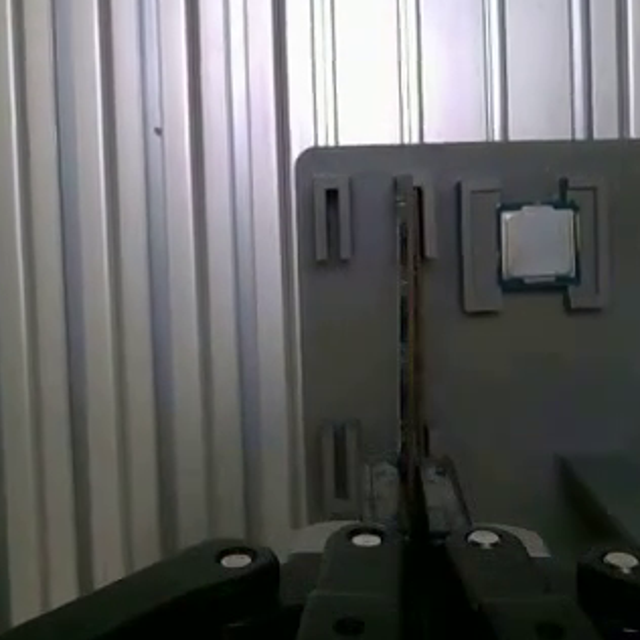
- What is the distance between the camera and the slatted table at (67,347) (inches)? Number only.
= 14.4
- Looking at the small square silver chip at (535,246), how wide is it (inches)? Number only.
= 1.3
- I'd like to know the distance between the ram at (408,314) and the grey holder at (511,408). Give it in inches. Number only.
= 2.5
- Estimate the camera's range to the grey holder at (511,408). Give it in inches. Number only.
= 14.3
